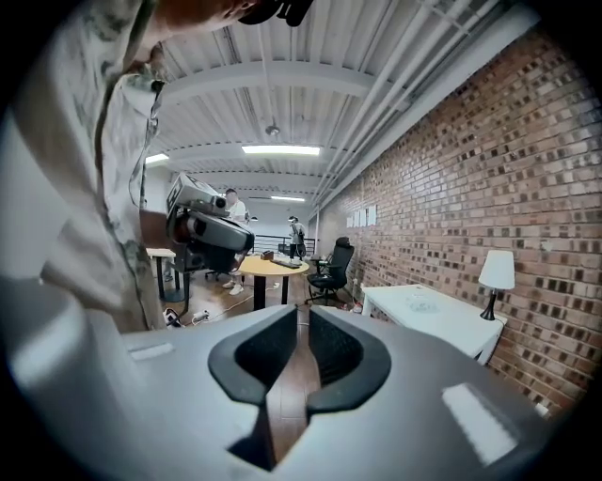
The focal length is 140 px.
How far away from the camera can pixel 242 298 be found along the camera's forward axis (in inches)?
82.75

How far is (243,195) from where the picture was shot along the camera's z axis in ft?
16.51

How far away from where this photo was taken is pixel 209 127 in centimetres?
192.0

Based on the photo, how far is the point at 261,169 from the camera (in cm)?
385.6

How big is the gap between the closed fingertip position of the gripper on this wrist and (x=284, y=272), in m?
1.28

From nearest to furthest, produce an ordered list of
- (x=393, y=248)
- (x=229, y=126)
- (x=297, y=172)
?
1. (x=393, y=248)
2. (x=229, y=126)
3. (x=297, y=172)

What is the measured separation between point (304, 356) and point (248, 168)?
4.47 meters

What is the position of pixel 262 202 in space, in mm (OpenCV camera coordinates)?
(-1481, -1317, 5127)

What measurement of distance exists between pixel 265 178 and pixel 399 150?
3.67 metres

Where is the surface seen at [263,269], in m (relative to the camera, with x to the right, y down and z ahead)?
(-0.390, 0.320, 1.389)

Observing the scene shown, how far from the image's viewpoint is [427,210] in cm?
98.6

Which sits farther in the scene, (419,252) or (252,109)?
(252,109)

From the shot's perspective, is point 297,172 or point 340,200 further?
point 297,172

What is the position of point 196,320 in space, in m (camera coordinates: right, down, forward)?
(-1.266, 0.995, 1.315)

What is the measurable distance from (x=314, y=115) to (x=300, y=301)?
116.64 inches

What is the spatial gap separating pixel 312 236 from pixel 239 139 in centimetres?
398.7

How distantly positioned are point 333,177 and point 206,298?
3.47 m

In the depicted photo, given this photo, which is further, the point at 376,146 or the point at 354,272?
the point at 354,272

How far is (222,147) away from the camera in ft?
8.22

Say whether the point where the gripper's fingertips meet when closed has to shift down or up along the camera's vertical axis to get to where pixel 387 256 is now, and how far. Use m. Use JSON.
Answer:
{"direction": "down", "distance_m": 0.180}

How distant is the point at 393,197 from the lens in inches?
57.96

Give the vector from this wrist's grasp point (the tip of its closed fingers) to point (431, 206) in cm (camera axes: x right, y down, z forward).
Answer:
(109.5, -31.8, 83.7)

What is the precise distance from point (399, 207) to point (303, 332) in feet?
5.83

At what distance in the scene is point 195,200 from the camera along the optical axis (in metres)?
0.18

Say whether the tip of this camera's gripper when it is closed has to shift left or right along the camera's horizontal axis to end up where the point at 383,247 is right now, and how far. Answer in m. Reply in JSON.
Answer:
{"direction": "right", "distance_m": 1.019}

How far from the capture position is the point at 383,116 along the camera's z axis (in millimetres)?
1203

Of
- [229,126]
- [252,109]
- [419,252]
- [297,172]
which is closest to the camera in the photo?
[419,252]
